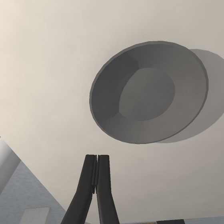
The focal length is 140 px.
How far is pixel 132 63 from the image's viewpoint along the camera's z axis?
0.574ft

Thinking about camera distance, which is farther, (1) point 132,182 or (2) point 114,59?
(1) point 132,182

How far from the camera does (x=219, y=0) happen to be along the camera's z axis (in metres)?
0.148

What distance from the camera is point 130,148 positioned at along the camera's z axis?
280 millimetres

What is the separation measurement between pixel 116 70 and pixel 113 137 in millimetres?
107

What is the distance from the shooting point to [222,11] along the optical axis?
0.153 meters

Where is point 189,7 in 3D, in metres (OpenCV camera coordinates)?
(0.083, -0.113, 0.151)

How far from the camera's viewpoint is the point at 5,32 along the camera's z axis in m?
0.163

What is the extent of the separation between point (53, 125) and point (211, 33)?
0.260m

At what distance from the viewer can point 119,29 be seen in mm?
162

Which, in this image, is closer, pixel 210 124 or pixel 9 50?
pixel 9 50

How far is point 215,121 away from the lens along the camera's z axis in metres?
0.243

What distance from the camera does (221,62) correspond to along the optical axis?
185 millimetres

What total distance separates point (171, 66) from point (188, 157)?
0.213 meters

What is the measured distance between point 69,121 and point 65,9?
157mm

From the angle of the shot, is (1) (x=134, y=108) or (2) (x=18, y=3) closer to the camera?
(2) (x=18, y=3)

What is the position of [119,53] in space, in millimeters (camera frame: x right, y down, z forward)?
(8, -64, 155)
